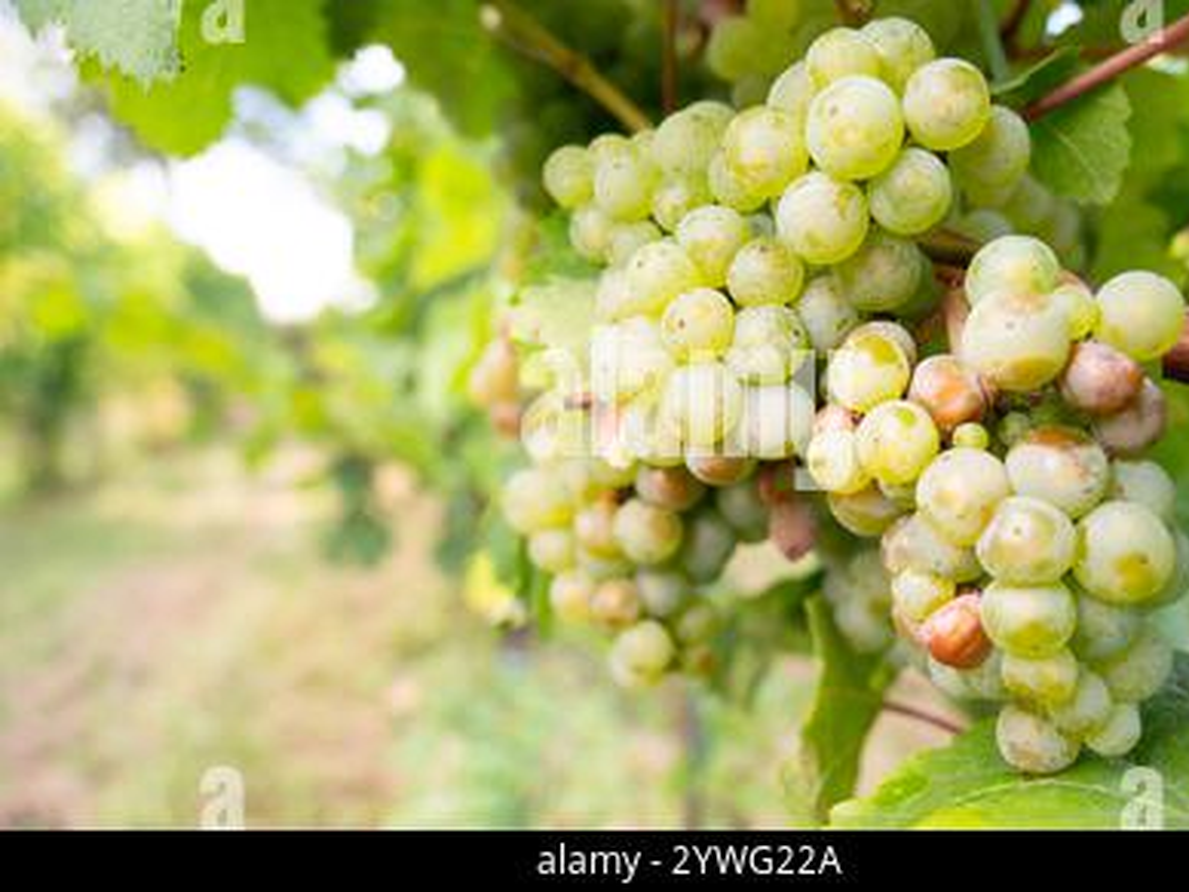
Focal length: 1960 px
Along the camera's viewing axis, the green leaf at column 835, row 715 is 36.0 centimeters out.
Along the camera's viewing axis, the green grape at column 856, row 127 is 27.0 centimeters out.
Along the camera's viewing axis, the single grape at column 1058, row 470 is 26.0 centimeters out.
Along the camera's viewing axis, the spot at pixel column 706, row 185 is 30.6 centimeters out.
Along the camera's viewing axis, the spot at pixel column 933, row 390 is 26.7 centimeters out.
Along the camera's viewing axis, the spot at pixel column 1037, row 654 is 26.6 centimeters out.
